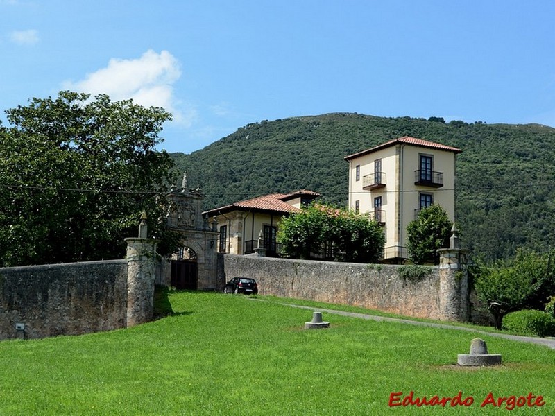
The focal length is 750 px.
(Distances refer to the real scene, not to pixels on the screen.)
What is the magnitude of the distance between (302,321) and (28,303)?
1251 cm

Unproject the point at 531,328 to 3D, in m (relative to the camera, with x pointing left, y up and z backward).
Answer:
(-10.44, -4.94, -30.88)

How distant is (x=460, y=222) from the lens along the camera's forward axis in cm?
7688

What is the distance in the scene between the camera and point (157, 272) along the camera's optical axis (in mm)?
47156

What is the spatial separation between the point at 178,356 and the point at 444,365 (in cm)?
770

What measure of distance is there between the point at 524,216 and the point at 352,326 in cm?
5500

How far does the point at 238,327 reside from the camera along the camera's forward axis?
93.2ft

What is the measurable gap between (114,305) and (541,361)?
63.6 feet

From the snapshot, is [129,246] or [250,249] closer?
[129,246]

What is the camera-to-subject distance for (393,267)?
125 feet

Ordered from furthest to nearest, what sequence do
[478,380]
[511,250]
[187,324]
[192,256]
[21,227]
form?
[511,250], [192,256], [21,227], [187,324], [478,380]

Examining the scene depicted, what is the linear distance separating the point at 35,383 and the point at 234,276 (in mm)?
31027

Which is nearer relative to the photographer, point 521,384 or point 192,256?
point 521,384

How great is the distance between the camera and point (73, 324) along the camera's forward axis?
32.8 meters

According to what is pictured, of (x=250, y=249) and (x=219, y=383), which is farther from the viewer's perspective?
(x=250, y=249)

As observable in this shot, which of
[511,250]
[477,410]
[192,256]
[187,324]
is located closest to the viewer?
[477,410]

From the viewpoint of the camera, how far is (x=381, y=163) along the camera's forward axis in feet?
192

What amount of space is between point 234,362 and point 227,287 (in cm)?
2556

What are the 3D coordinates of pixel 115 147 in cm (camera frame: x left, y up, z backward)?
(922, 346, -4281)

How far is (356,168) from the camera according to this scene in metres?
61.9

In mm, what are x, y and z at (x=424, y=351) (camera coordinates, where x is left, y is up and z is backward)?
(-4074, -3959, -20781)

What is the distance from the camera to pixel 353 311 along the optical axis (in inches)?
1377

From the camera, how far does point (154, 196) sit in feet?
142
